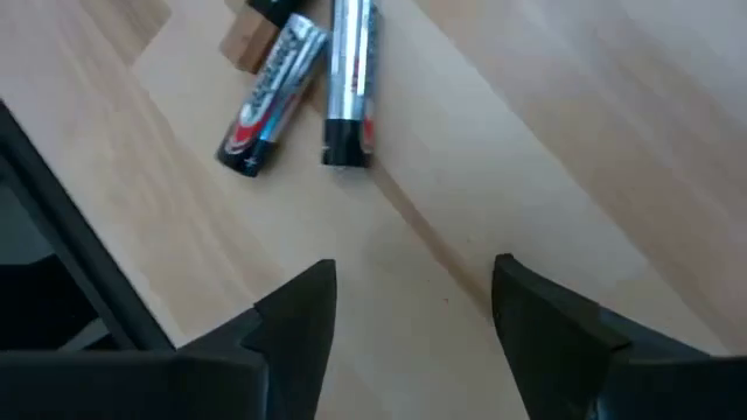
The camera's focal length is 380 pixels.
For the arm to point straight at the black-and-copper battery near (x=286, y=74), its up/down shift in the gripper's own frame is 2.2 inches up.
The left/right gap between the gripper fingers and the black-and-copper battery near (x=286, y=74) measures 1.4 inches left.
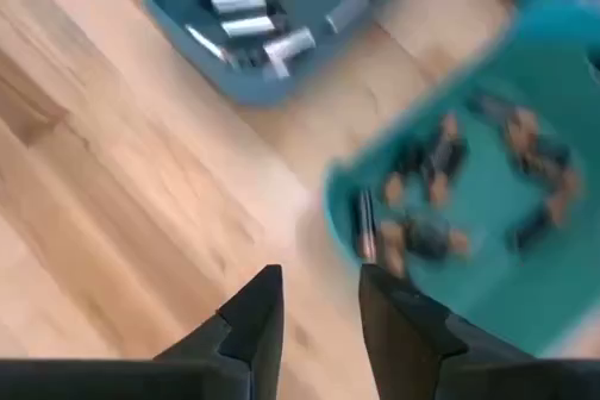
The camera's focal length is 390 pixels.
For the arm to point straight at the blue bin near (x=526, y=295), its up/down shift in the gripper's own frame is 3.0 inches down.
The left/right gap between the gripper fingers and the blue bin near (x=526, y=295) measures 5.7 inches right.
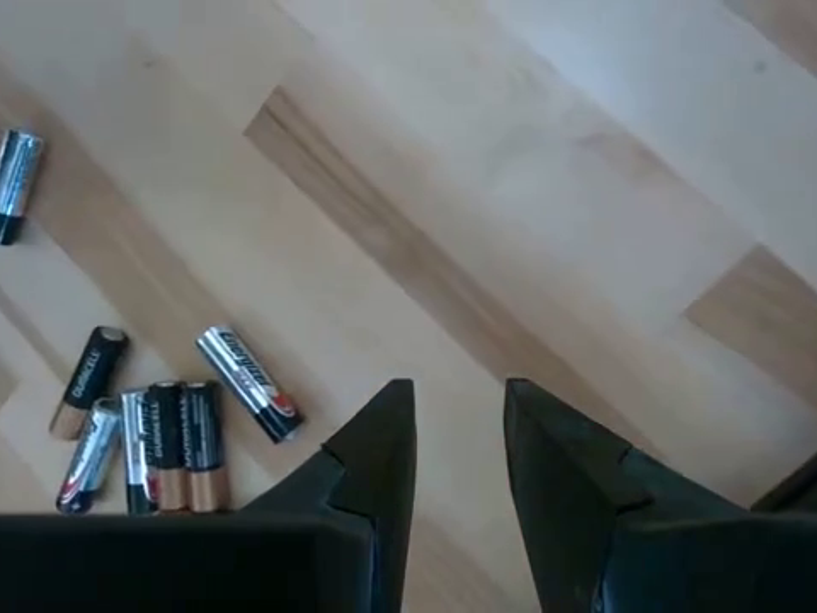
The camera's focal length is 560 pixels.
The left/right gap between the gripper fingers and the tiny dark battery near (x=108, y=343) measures 5.0 inches left.
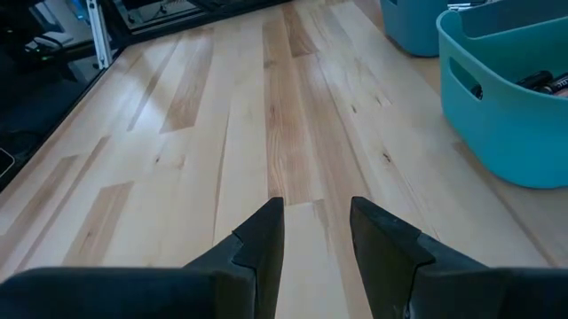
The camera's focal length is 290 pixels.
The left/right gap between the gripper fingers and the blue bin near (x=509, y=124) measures 4.5 inches right.
